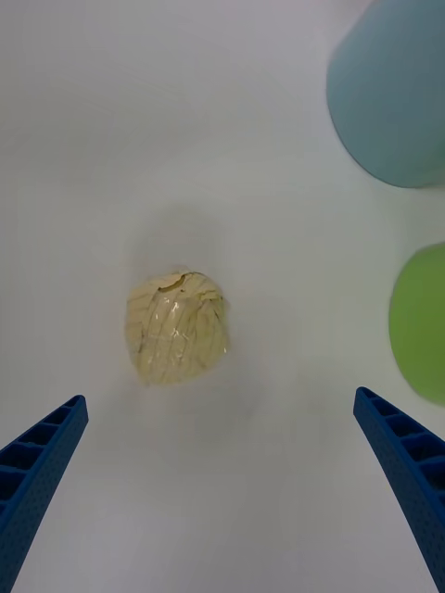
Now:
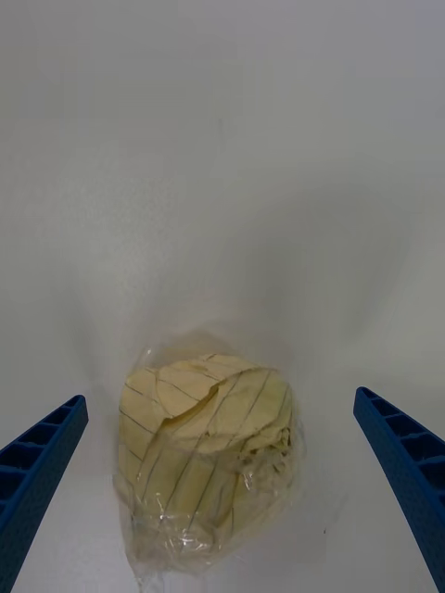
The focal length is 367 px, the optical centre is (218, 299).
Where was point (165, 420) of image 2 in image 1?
[159, 288]
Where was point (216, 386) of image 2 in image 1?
[184, 275]
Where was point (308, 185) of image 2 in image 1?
[227, 195]
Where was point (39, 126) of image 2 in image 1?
[78, 153]
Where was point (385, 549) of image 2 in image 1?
[286, 422]
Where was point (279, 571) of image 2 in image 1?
[220, 438]
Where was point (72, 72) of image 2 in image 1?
[99, 127]
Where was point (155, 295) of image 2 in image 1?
[141, 251]
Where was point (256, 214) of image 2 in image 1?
[199, 208]
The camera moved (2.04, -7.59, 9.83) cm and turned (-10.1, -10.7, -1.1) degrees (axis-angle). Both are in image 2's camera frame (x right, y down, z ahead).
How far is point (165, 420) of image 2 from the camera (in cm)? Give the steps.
In image 1: (159, 288)
Lens distortion: small
Without the rotation = (159, 288) rotated by (10.1, 10.7, 1.1) degrees = (229, 222)
Parallax in y = 222 - 420 = -198 px
Pixels from centre = 222 - 299 = -77 px
Depth = (focal length * move down - pixels from centre * move ahead) / parallax = (367 * (-7.59) - (-77) * 9.83) / (-198) = (-2785.53 - (-756.91)) / (-198) = -2028.62 / (-198) = 10.2 cm
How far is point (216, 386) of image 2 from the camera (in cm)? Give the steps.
In image 1: (184, 275)
Lens distortion: small
Without the rotation = (184, 275) rotated by (10.1, 10.7, 1.1) degrees = (254, 208)
Parallax in y = 208 - 386 = -178 px
Pixels from centre = 208 - 299 = -91 px
Depth = (focal length * move down - pixels from centre * move ahead) / parallax = (367 * (-7.59) - (-91) * 9.83) / (-178) = (-2785.53 - (-894.53)) / (-178) = -1891 / (-178) = 10.6 cm
